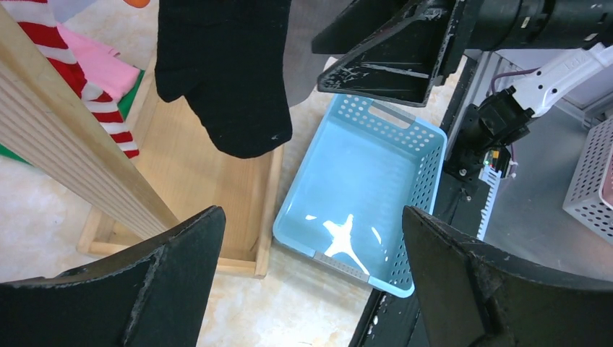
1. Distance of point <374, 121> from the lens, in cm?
Estimated at 57.2 centimetres.
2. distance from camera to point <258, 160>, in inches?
Approximately 20.8 inches.
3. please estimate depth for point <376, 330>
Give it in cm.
Depth: 46.5 centimetres.
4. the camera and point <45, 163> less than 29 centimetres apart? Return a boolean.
true
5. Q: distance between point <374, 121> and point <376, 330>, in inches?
About 13.7 inches apart.
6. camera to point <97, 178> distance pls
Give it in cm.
The camera is 18.2 centimetres from point <97, 178>.
